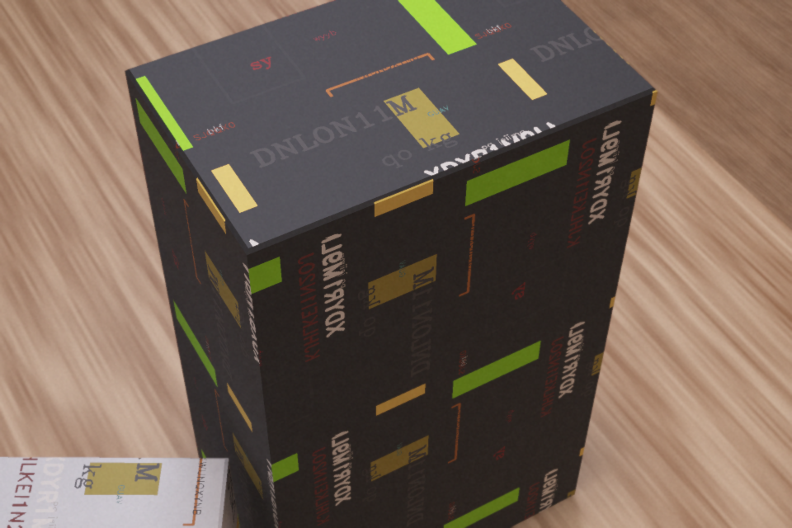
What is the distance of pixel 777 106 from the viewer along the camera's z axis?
6.244 feet

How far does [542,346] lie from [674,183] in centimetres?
18.6

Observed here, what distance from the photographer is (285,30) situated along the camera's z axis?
0.291 m

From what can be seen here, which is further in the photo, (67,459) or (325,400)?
(67,459)

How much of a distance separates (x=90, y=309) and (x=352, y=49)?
7.87 inches

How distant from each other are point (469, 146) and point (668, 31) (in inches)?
72.09

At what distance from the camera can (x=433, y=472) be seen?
0.344 meters

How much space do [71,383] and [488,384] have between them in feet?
0.545

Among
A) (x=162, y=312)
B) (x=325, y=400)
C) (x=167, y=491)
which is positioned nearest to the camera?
(x=325, y=400)

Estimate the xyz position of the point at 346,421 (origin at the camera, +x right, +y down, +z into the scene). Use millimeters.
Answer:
(-12, 37, 305)

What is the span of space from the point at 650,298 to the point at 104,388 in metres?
0.190

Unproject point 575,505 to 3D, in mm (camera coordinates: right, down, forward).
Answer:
(55, 74, 400)

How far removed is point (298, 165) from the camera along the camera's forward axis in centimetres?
26.2

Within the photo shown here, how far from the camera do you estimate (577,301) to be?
0.322 m

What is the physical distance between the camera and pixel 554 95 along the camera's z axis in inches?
10.92

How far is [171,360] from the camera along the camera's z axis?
43.6 cm

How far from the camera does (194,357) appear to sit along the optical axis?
339 millimetres

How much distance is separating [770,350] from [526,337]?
15.2 centimetres

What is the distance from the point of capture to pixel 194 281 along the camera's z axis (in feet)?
0.989

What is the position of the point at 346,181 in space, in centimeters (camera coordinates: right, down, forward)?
(-1.0, -1.7, 26.0)

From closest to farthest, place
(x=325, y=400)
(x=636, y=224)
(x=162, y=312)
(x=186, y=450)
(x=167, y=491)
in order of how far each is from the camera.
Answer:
(x=325, y=400) → (x=167, y=491) → (x=186, y=450) → (x=162, y=312) → (x=636, y=224)

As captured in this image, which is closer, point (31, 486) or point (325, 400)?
point (325, 400)

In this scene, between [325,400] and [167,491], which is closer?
[325,400]
